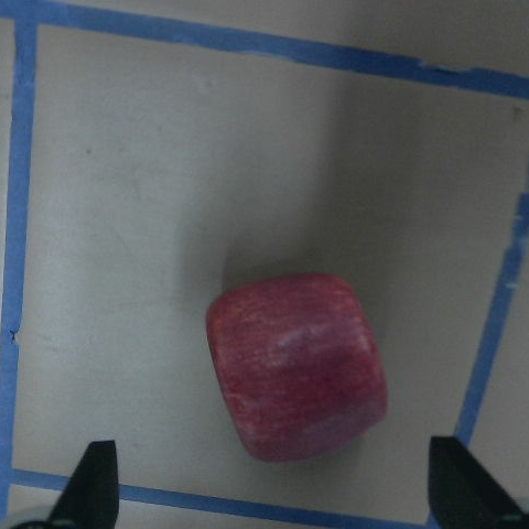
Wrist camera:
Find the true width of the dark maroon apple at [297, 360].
66 mm

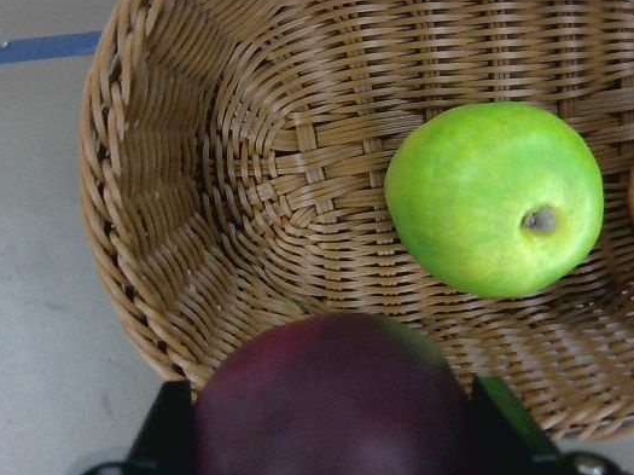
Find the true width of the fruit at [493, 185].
80 mm

